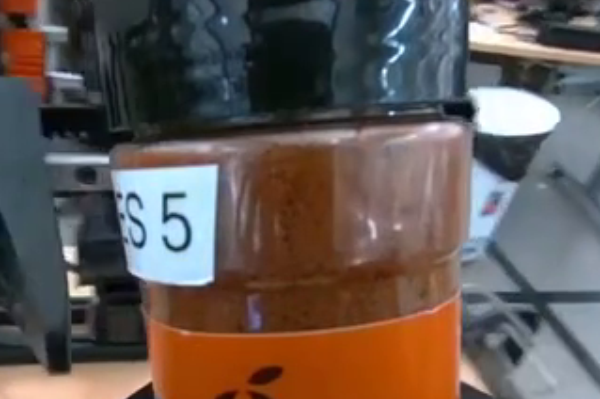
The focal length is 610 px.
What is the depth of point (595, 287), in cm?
229.8
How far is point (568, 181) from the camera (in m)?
2.891
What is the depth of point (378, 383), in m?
0.067
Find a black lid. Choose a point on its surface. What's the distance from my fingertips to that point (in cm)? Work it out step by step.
Where the fingertips would meet: pixel (299, 386), depth ≈ 10.9 cm
Black lid: pixel (260, 32), depth ≈ 6.2 cm
Ahead = object depth - fingertip depth = 6.2 - 10.9 = -4.7 cm
Right of the fingertips ≈ -0.9 cm
Down from the fingertips ≈ -4.4 cm
Total distance = sqrt(ahead^2 + right^2 + down^2) = sqrt((-4.7)^2 + (-0.9)^2 + (-4.4)^2) = 6.5 cm
